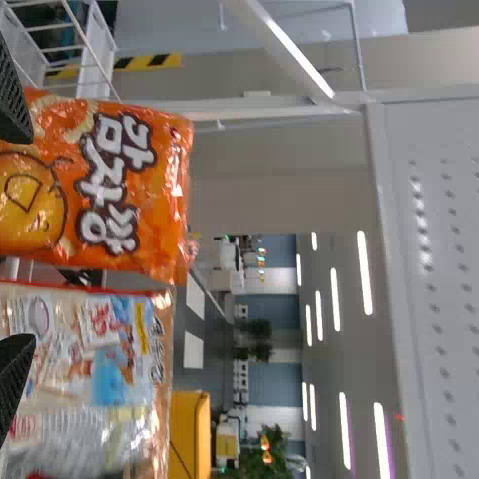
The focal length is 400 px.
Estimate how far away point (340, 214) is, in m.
2.03
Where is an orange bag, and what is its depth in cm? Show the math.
Position in the image: (56, 185)
Opposite edges: (41, 261), (57, 96)
Apparent span = sqrt((57 - 41)^2 + (261 - 96)^2) = 166 px
True span ≈ 13.3 cm
Distance from the camera = focal length * true span / apparent span = 400 * 13.3 / 166 = 32.0 cm
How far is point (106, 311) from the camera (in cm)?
30.4
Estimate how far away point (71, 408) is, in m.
0.27
